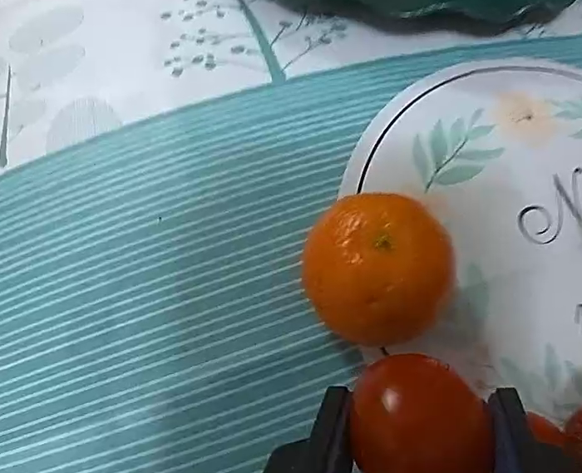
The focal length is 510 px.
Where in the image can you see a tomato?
[421, 431]

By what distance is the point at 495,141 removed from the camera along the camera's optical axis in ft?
0.65

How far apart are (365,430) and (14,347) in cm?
13.2

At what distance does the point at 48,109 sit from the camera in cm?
21.2

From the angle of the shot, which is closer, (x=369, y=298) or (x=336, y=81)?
(x=369, y=298)

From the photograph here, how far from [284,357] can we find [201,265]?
0.141ft

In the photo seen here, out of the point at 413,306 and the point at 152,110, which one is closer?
the point at 413,306

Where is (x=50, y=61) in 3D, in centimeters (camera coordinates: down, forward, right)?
(-8.7, 22.8, -12.5)

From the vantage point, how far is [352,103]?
207 mm

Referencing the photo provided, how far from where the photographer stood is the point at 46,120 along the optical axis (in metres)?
0.21

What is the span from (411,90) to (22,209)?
0.557 feet

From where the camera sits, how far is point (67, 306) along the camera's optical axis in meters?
0.17

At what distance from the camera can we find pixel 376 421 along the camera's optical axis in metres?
0.10

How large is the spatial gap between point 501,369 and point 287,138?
11.7 cm

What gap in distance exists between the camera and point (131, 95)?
213 millimetres

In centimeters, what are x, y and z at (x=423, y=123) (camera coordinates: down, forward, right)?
(-4.7, 20.2, 5.3)

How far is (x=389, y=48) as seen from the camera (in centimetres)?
22.2
